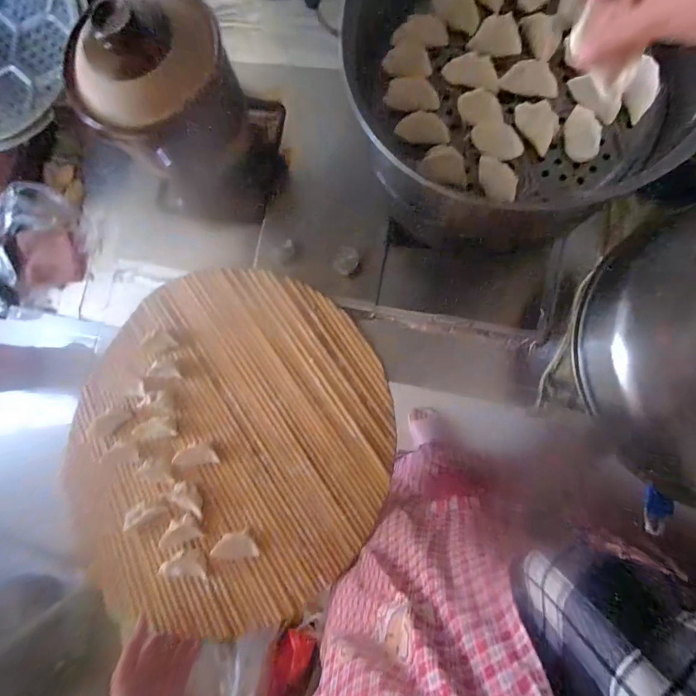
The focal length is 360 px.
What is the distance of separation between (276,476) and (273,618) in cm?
17.4

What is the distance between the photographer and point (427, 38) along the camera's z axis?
40.4 centimetres

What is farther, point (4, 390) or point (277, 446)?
point (4, 390)

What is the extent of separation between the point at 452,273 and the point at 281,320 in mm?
271

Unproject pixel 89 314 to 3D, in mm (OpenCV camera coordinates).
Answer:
(-469, -61, 646)

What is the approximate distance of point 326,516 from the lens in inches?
19.91

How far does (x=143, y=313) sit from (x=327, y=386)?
13.38 inches

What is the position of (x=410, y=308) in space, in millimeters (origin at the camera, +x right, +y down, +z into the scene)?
(98, -62, 553)

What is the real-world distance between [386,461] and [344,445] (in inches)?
2.59

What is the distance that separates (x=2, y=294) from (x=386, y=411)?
70.8 cm

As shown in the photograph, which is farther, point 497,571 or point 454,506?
point 454,506

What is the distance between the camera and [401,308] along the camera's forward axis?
21.86 inches

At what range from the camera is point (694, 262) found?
12.01 inches

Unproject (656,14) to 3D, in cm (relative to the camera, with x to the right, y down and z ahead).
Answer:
(16.8, -18.2, 19.4)

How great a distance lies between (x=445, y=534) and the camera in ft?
1.293

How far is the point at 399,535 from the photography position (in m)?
0.428

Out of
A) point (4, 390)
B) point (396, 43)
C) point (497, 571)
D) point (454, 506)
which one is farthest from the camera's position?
point (4, 390)

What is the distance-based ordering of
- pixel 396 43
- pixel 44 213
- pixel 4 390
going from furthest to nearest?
pixel 4 390 > pixel 44 213 > pixel 396 43

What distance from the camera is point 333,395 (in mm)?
537

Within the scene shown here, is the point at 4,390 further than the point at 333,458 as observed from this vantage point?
Yes

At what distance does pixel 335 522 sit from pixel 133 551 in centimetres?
27.9

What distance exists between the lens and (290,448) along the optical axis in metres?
0.533

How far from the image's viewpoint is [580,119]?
1.217 feet
